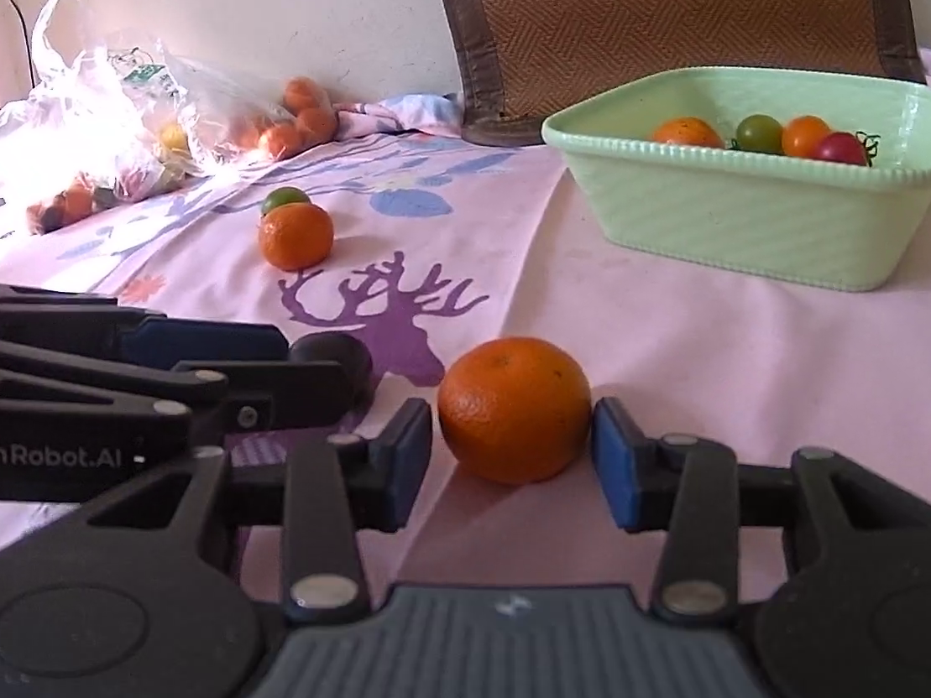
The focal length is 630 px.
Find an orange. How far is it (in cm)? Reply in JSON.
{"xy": [515, 408], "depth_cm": 13.0}
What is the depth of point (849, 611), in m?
0.049
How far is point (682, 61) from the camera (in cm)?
47.2
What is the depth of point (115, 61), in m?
0.493
